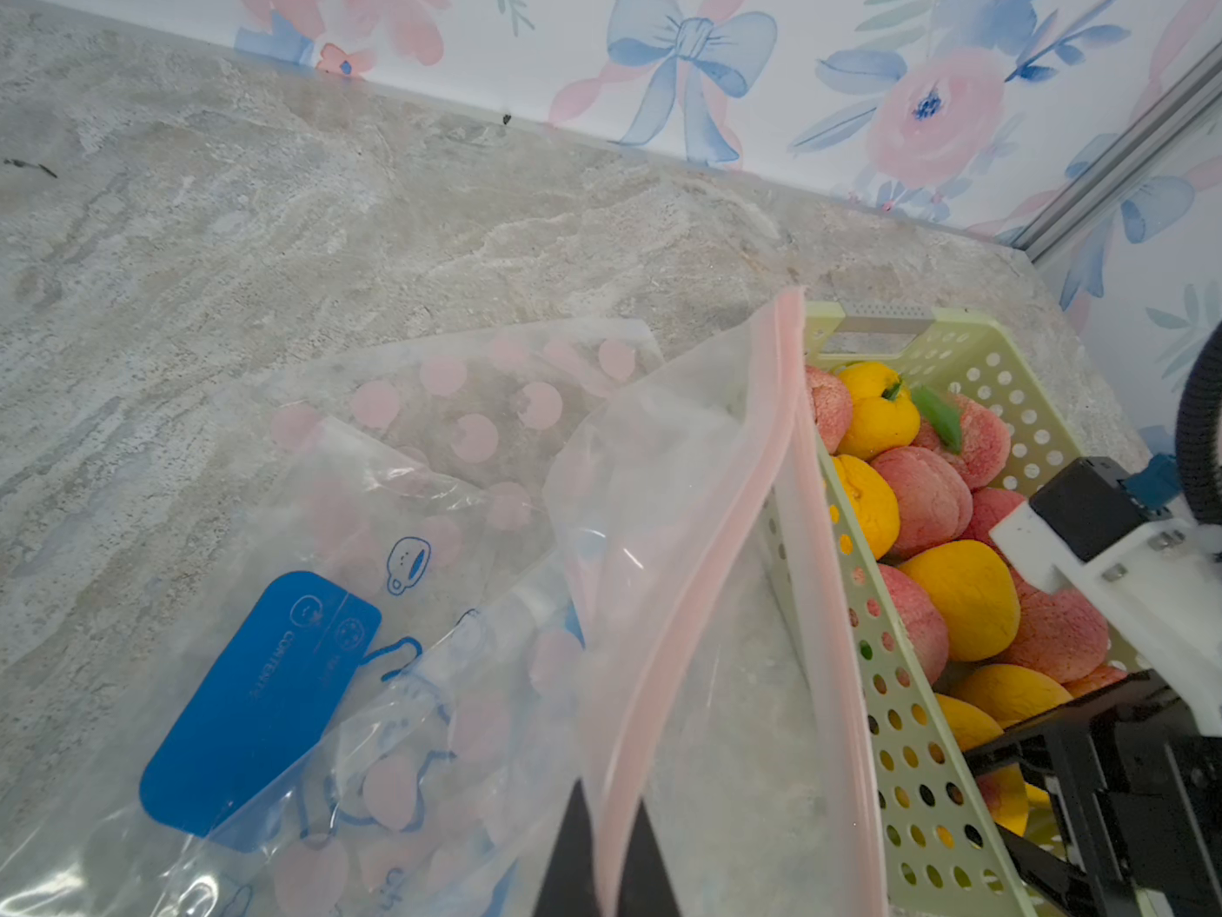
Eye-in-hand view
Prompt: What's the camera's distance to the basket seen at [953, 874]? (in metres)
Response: 0.243 m

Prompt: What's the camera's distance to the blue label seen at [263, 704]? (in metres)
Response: 0.226 m

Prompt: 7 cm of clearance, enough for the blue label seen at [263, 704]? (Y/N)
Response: Y

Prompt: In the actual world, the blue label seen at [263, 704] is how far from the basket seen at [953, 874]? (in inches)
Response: 11.3 in

